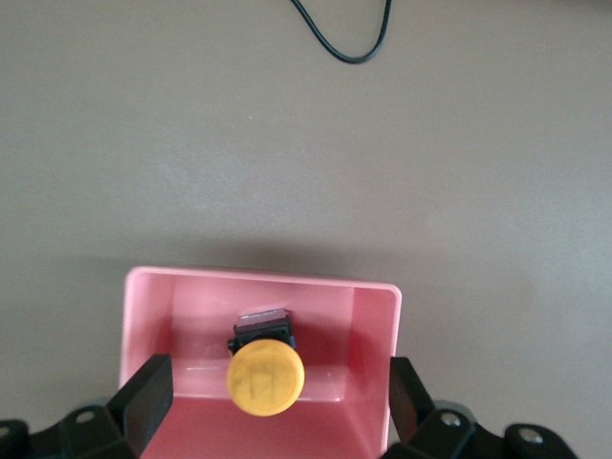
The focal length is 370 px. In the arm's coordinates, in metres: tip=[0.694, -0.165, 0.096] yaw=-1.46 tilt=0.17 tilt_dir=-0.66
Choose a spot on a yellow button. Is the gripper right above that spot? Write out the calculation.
Yellow button: at (266, 368)
Going straight down, the gripper lands at: (281, 349)
Gap right in the image ≈ -0.008 m
Gap up in the image ≈ -0.008 m
Image right, in the arm's axes = (cos(yaw), sin(yaw)) = (cos(-1.46), sin(-1.46)) = (0.111, -0.994)
Image up, in the arm's axes = (-sin(yaw), cos(yaw)) = (0.994, 0.111)
Move = gap right · image right + gap up · image up = -0.008 · (0.111, -0.994) + (-0.008) · (0.994, 0.111) = (-0.009, 0.007) m
Goal = tip + move = (0.694, -0.165) + (-0.009, 0.007) = (0.685, -0.158) m
Distance to move = √((-0.009)² + 0.007²) = 0.011 m
Lined up (within 0.02 m)? 0.011 < 0.02, so yes
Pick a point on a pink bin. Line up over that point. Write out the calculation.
Pink bin: at (182, 313)
Going straight down, the gripper lands at: (281, 349)
Gap right in the image ≈ -0.064 m
Gap up in the image ≈ 0.005 m
Image right, in the arm's axes = (cos(yaw), sin(yaw)) = (cos(-1.46), sin(-1.46)) = (0.111, -0.994)
Image up, in the arm's axes = (-sin(yaw), cos(yaw)) = (0.994, 0.111)
Move = gap right · image right + gap up · image up = -0.064 · (0.111, -0.994) + 0.005 · (0.994, 0.111) = (-0.002, 0.064) m
Goal = tip + move = (0.694, -0.165) + (-0.002, 0.064) = (0.692, -0.101) m
Distance to move = √((-0.002)² + 0.064²) = 0.064 m
Lined up already (within 0.02 m)? 0.064 ≥ 0.02, so no
